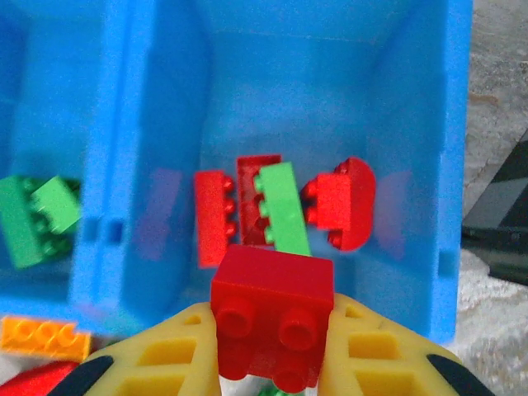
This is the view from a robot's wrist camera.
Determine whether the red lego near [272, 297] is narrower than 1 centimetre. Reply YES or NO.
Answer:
NO
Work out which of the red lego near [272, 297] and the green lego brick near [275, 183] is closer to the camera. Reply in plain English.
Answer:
Comparing the red lego near [272, 297] and the green lego brick near [275, 183], the smaller distance from the camera belongs to the red lego.
